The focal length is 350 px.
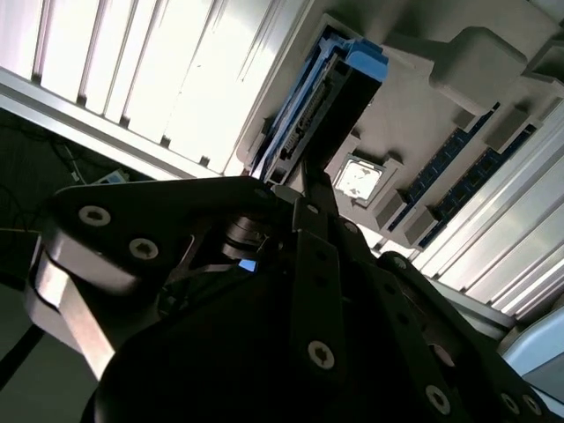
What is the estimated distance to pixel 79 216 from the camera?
7.2cm

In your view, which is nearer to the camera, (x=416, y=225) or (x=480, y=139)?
(x=480, y=139)

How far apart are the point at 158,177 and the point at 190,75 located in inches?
4.14

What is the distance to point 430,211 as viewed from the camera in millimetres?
330

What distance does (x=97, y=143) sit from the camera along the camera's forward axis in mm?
326

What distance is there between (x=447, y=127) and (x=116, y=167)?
3.932ft

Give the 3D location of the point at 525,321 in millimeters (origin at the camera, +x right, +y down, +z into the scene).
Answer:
(295, 134, 415)

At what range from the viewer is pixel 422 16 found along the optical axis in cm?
26.0

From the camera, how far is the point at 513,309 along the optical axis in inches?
16.04

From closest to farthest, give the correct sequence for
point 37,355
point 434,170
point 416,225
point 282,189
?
point 282,189 < point 434,170 < point 416,225 < point 37,355

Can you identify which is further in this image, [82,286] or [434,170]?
[434,170]

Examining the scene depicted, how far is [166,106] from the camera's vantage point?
0.308 m

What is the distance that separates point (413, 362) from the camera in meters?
0.072

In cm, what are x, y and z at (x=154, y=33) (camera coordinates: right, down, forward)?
(-10.2, -14.3, 27.9)

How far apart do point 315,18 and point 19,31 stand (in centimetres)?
24.0

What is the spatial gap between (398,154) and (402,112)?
0.124ft

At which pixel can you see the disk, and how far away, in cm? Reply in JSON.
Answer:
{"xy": [322, 92], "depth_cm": 14.8}

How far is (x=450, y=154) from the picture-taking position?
0.951ft
